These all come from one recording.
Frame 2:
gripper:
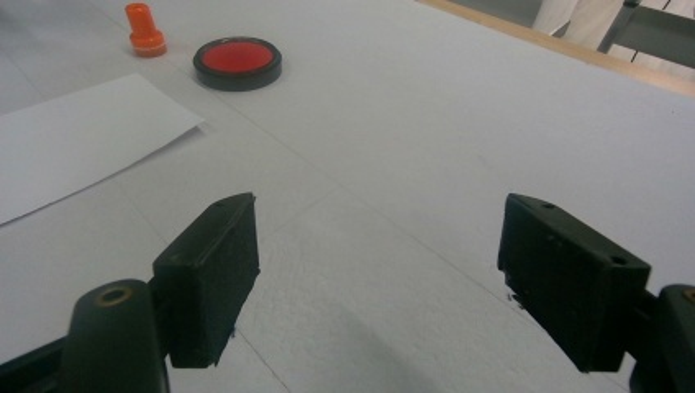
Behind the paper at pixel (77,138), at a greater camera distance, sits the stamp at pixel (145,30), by 0.066 m.
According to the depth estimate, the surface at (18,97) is 0.248 m from the camera.
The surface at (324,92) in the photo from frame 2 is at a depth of 0.277 m.
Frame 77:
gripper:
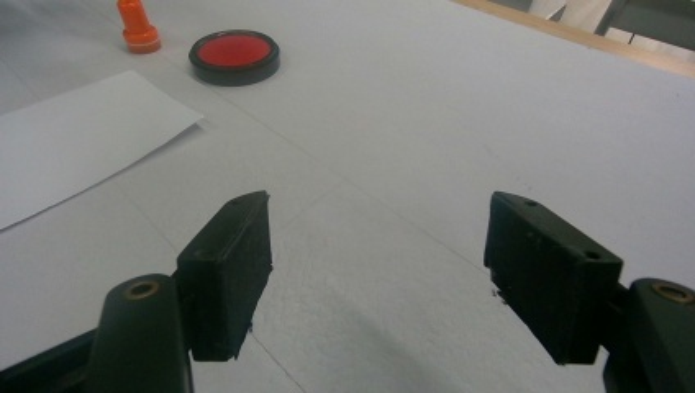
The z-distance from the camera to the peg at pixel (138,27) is 0.281 m.
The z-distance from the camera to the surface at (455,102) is 0.262 m.
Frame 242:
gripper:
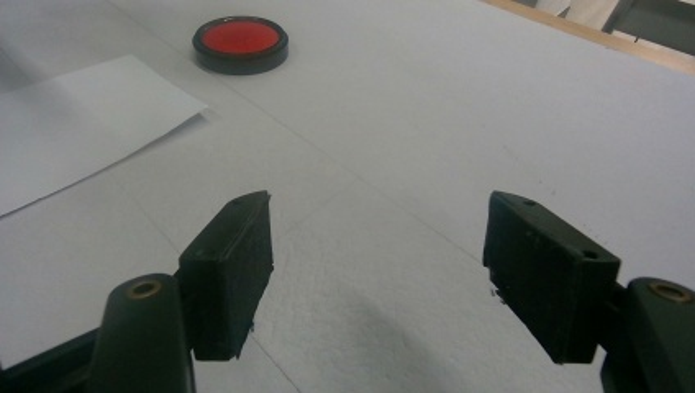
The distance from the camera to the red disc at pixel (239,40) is 0.258 m.
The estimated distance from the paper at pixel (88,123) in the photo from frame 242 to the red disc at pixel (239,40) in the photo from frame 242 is 0.115 m.
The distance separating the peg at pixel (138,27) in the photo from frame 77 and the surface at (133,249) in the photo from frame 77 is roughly 0.207 m.
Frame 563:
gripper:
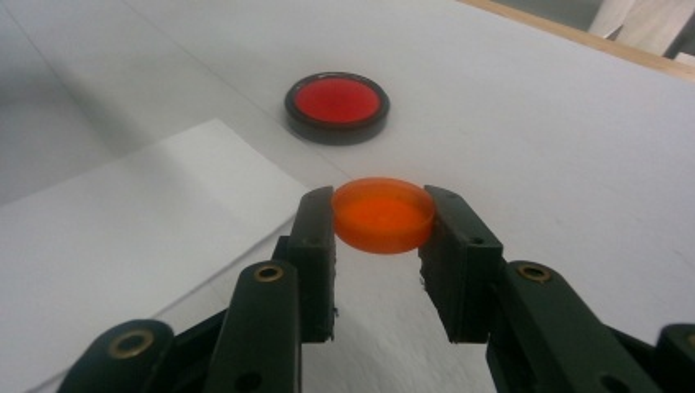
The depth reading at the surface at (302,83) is 0.242 m.
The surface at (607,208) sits 0.193 m from the camera.
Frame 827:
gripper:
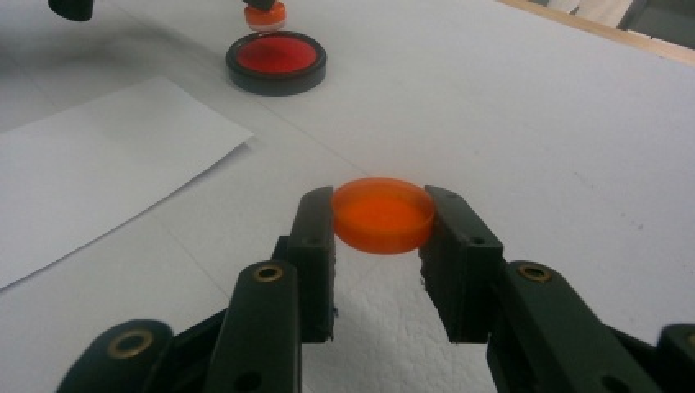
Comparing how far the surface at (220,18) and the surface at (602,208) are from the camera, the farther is the surface at (220,18).
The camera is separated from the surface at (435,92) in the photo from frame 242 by 0.253 m.
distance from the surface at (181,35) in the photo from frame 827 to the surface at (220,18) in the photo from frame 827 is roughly 0.042 m
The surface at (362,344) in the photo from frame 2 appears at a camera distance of 0.145 m.
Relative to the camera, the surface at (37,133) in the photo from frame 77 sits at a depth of 0.218 m.
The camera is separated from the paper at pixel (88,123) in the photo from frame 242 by 0.204 m.
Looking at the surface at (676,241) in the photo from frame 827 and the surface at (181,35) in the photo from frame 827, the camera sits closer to the surface at (676,241) in the photo from frame 827.
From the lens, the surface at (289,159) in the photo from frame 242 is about 0.197 m away.
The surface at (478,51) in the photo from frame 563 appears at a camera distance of 0.318 m.
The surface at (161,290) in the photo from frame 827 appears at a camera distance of 0.139 m.
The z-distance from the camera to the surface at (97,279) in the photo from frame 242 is 0.143 m.
